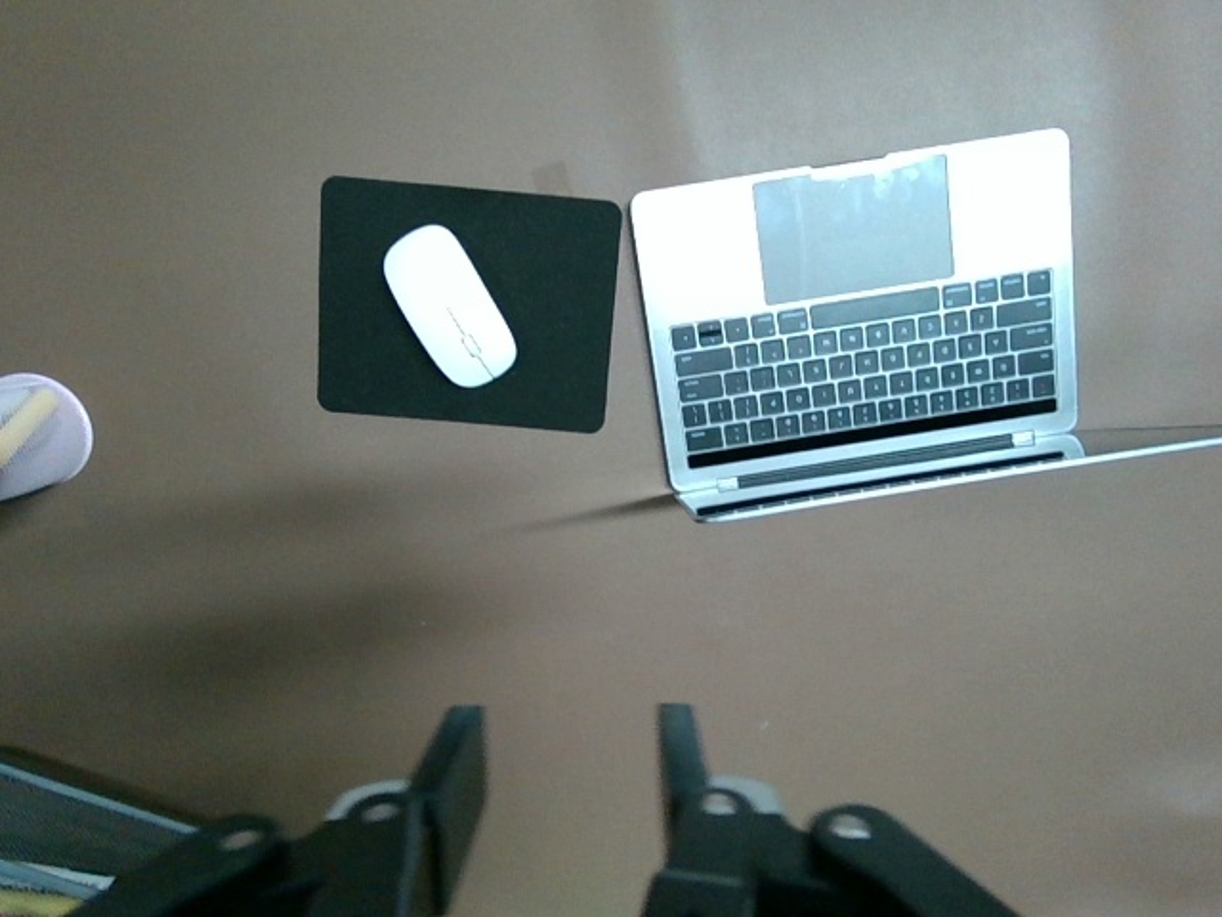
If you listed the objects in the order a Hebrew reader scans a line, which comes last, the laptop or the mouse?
the mouse
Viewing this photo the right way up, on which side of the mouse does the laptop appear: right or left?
right
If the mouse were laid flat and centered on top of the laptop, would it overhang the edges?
no
